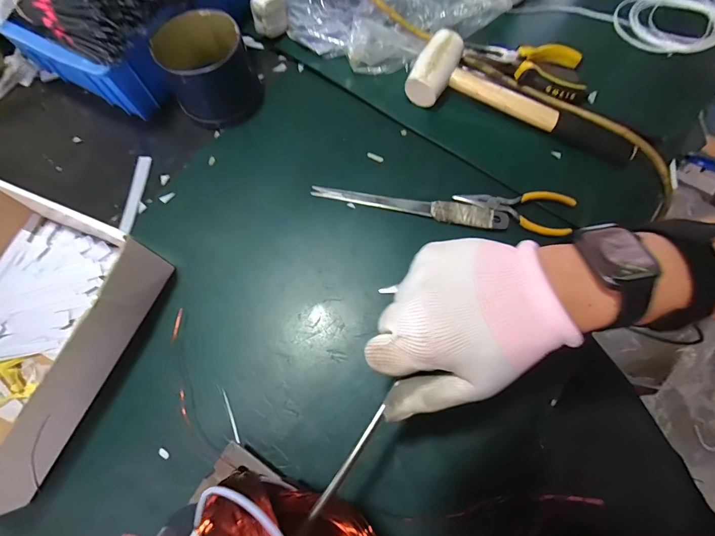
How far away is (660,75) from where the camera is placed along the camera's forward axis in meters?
0.442

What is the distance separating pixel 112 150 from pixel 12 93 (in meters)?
0.185

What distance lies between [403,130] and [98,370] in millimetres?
402

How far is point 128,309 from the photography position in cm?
32.8

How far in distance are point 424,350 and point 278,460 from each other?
0.650 feet

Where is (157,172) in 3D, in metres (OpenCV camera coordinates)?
(-0.237, -0.113, 0.428)

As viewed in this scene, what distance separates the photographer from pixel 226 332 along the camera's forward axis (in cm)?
35.8

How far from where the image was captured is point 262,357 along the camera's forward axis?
13.83 inches

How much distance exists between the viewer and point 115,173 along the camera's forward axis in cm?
43.0

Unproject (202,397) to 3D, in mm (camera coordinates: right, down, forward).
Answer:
(-143, 119, 335)

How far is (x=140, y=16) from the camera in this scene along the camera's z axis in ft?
1.230

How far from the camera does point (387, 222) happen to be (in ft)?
1.291

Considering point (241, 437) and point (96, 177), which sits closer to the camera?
point (241, 437)

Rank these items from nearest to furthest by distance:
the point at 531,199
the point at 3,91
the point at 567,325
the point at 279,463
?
the point at 567,325
the point at 279,463
the point at 531,199
the point at 3,91

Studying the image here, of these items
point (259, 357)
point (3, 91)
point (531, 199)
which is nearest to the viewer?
point (259, 357)

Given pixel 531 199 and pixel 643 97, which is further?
pixel 643 97

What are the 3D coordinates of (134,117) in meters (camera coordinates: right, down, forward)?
(-0.279, -0.189, 0.455)

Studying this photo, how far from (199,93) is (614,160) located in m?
0.472

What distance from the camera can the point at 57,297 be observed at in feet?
1.195

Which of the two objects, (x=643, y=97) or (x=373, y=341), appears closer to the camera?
(x=373, y=341)

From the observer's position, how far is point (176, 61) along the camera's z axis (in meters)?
0.432

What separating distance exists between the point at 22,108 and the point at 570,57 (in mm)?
699

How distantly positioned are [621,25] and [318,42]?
40.7 cm
